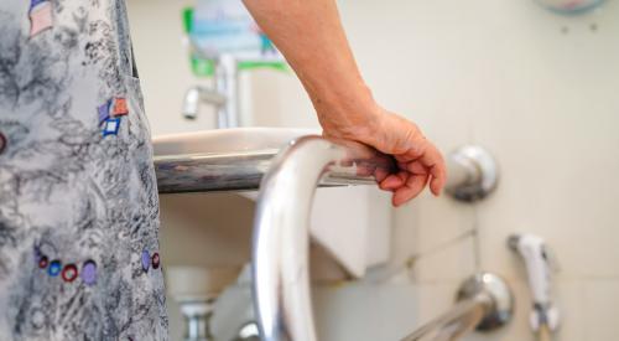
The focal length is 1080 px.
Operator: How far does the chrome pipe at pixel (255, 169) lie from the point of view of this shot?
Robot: roughly 110.8 cm
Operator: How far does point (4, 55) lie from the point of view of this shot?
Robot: roughly 100.5 cm
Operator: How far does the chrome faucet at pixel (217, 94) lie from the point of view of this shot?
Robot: roughly 199.4 cm
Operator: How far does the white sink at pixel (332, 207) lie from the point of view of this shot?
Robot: roughly 172.8 cm
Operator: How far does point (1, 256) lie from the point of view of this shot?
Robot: roughly 98.1 cm
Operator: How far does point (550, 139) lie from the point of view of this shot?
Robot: roughly 192.7 cm
